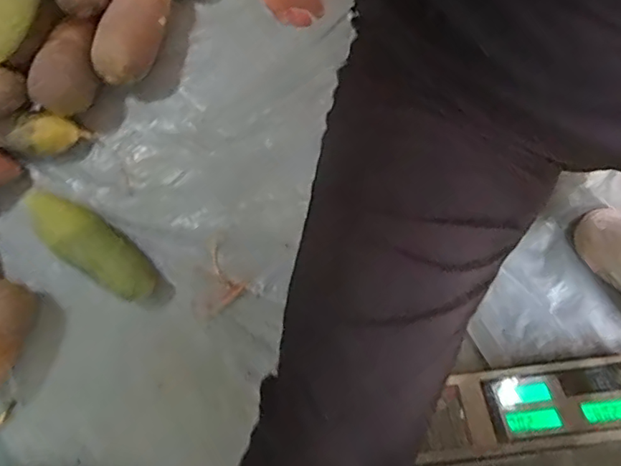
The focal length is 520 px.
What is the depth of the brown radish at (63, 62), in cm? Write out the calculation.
Edge pixels: (67, 19), (67, 118)
Actual size ≈ 13.0 cm
Size in the image = 118 - 19 = 99 px
Depth = focal length × actual size / size in the image = 520 × 13.0 / 99 = 68.3 cm
